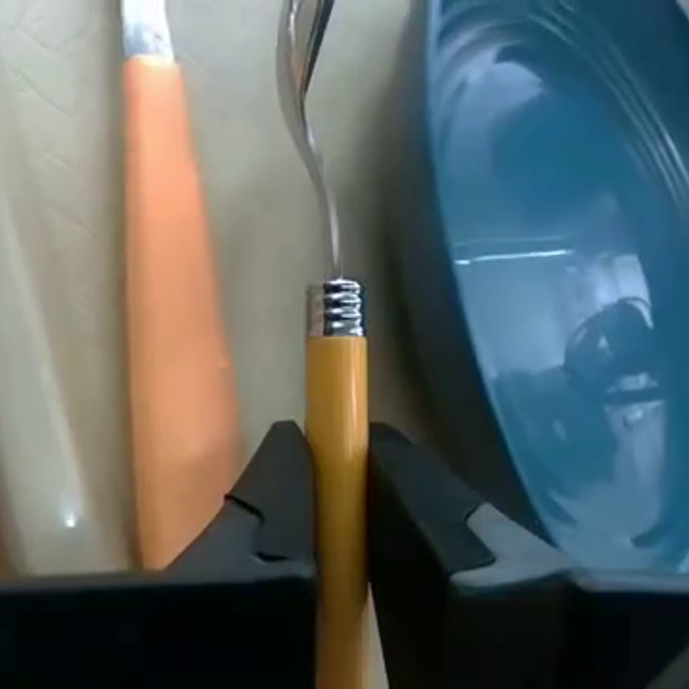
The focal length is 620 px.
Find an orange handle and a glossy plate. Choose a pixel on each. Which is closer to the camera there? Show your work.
Orange handle: pixel (184, 399), depth ≈ 10.9 cm
Glossy plate: pixel (609, 324), depth ≈ 22.2 cm
Compare the depths: 10.9 < 22.2
Closer to the camera: orange handle
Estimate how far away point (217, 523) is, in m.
0.070
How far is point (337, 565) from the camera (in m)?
0.086
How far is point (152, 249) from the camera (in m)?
0.112
